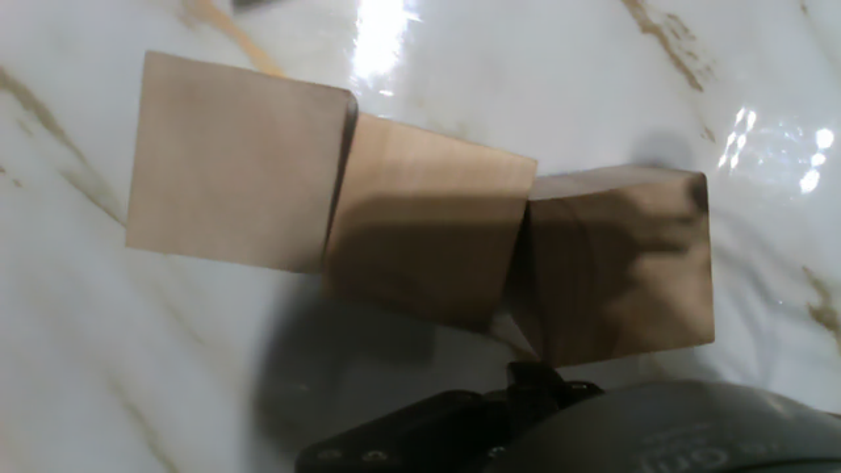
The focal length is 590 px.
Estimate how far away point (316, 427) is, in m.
0.260
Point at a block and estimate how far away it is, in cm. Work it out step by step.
Pixel: (434, 195)
Edge pixels: (337, 202), (513, 248)
Size in the image = sqrt((513 - 337)^2 + (248 - 202)^2) = 182 px
Physical size: about 5.7 cm
Depth = focal length * physical size / size in the image = 590 * 5.7 / 182 = 18.5 cm
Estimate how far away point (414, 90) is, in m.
0.235
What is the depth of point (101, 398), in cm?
24.9
